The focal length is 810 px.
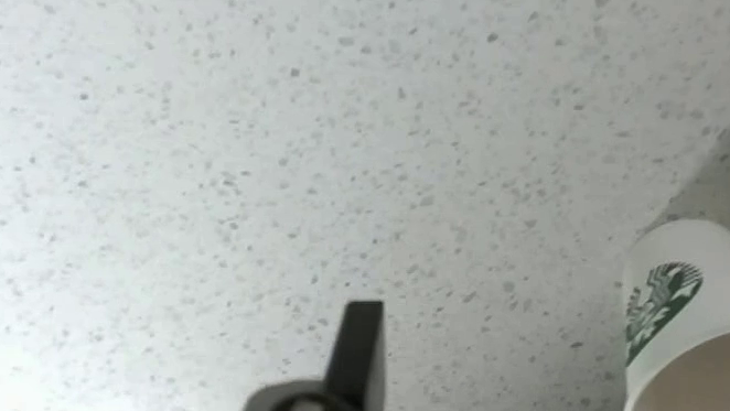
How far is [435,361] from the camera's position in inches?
14.58

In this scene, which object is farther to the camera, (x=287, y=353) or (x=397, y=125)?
(x=287, y=353)

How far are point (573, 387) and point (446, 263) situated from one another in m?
0.089

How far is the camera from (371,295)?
36.0 centimetres

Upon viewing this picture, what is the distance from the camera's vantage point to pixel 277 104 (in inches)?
12.79

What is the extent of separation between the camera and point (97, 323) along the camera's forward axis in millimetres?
382

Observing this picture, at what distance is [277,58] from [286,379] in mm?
153

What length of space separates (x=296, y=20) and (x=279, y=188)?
0.071 m

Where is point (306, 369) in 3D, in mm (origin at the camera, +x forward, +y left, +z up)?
(380, 27, -77)

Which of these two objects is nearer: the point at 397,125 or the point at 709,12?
the point at 709,12

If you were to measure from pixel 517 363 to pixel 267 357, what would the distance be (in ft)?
0.382

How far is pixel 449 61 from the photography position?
309mm

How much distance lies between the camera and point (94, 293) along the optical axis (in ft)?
1.229

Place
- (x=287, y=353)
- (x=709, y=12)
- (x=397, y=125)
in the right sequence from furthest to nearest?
(x=287, y=353), (x=397, y=125), (x=709, y=12)

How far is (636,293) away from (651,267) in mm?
12

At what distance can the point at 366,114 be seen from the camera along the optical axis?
32.2cm

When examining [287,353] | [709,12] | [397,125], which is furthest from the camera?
[287,353]

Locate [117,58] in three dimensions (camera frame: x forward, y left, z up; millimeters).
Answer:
(324, 93, 56)

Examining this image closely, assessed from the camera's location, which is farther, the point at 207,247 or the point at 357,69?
the point at 207,247

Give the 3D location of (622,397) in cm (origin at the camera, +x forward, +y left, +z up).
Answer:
(36.7, -12.1, -9.0)

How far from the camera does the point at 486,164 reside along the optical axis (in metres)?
0.326

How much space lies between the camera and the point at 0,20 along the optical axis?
32.2 centimetres

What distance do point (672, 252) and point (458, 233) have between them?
8.8 centimetres
